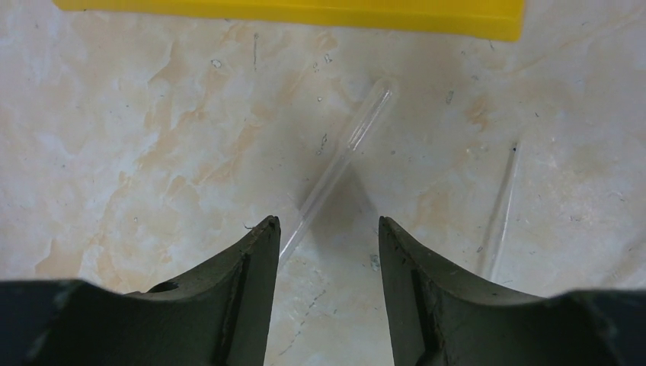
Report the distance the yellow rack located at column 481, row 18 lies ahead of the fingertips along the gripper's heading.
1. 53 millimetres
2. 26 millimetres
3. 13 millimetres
1. 53 millimetres

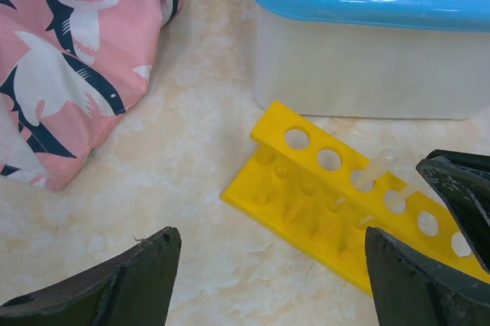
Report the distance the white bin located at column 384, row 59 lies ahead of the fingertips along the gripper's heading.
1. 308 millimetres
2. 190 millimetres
2. 190 millimetres

